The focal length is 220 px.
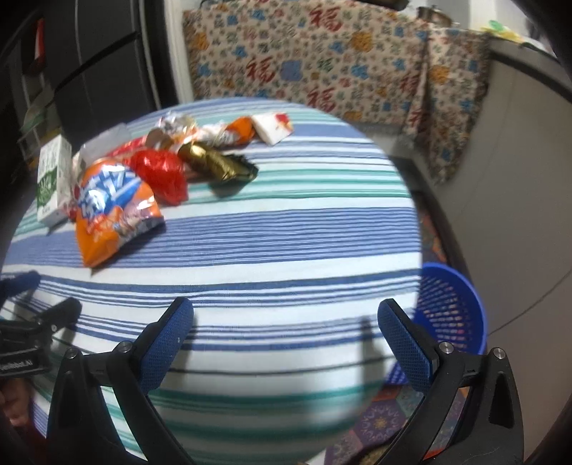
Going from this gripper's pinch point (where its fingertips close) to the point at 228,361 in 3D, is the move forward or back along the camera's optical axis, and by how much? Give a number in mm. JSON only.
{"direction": "back", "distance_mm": 22}

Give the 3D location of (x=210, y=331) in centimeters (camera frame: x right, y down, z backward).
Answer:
(-4.4, 5.7, -11.8)

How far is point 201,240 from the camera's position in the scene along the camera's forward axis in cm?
16.2

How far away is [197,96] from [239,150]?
75.1cm

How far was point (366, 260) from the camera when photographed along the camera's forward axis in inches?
5.94

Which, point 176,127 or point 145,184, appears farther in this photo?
point 176,127

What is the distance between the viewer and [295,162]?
23.2 centimetres

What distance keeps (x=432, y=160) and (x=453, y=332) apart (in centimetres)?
62.7

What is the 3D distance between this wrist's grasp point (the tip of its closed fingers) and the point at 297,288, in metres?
0.012

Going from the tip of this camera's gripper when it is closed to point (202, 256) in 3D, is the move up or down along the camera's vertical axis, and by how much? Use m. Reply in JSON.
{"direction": "up", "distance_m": 0.021}

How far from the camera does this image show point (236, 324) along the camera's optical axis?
0.399 feet

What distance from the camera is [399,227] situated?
0.172 m

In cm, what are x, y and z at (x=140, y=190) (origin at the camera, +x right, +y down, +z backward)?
(-11.4, -3.6, -14.4)

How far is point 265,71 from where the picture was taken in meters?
0.657

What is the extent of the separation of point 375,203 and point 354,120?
0.782 m

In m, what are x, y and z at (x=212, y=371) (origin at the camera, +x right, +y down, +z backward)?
(-0.041, 0.077, -0.102)

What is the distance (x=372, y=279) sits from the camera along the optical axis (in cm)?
14.1

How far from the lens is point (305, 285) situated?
0.139 meters

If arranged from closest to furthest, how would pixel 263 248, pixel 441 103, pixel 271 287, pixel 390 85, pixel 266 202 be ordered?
1. pixel 271 287
2. pixel 263 248
3. pixel 266 202
4. pixel 441 103
5. pixel 390 85

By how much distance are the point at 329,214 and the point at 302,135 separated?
0.158 m

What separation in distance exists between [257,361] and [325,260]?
0.266ft

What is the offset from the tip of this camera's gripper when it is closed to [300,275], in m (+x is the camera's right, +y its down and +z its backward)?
(0.010, -0.010, -0.014)

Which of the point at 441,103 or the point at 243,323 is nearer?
the point at 243,323

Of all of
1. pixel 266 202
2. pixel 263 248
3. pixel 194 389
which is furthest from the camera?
pixel 266 202

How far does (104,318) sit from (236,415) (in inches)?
4.61

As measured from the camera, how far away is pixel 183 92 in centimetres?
67.9

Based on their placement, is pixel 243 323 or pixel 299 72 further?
pixel 299 72
